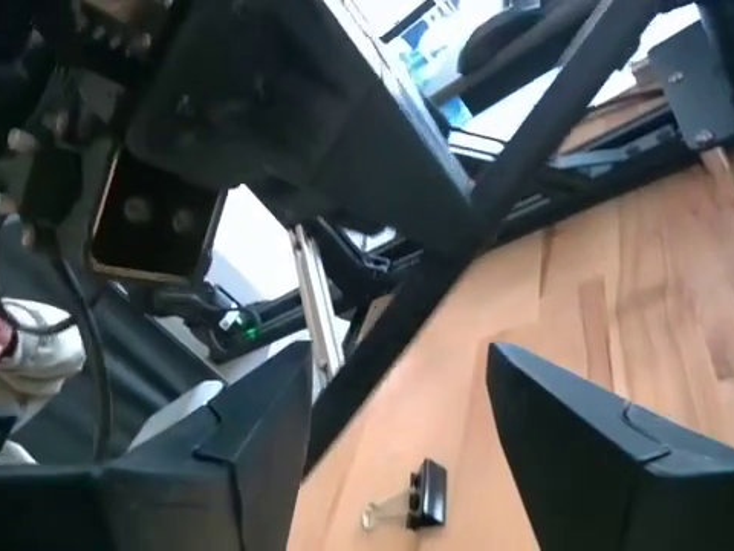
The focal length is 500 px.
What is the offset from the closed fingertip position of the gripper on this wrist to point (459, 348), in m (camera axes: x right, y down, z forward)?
(0.058, 0.034, 0.250)

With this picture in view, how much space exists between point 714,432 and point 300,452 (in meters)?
0.196

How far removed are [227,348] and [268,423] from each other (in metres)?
0.590

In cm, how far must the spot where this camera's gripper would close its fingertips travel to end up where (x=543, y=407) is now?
3.5

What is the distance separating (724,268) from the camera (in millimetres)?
262

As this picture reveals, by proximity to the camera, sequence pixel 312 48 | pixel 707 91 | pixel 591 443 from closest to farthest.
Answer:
pixel 591 443
pixel 312 48
pixel 707 91

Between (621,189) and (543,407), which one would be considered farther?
(621,189)

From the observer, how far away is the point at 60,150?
11.3 centimetres

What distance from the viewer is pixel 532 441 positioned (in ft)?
0.277

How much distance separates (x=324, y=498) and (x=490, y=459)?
126 millimetres

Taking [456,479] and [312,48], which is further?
[456,479]

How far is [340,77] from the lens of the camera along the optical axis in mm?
95

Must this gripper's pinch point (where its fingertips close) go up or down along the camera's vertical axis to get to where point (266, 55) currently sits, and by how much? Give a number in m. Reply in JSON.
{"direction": "up", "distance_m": 0.061}

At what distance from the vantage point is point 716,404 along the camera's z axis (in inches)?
8.38

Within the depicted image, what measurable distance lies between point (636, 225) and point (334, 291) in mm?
278

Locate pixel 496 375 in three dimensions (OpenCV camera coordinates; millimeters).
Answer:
(26, 20, 100)

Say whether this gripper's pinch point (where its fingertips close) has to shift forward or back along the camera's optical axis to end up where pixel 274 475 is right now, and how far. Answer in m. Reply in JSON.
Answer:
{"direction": "back", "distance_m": 0.036}

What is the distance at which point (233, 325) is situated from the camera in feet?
2.071

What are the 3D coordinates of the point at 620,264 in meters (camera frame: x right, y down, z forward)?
(0.160, -0.007, 0.315)

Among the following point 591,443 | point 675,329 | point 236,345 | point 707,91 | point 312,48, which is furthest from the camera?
point 236,345

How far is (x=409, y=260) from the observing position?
49.4 centimetres

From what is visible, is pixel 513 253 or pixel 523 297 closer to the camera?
pixel 523 297

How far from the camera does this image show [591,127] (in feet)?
1.545

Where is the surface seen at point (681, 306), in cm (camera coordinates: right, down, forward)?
(16.5, 1.6, 26.2)

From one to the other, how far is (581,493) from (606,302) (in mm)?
254

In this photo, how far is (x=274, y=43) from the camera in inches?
3.72

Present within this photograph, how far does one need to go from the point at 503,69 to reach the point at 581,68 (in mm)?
651
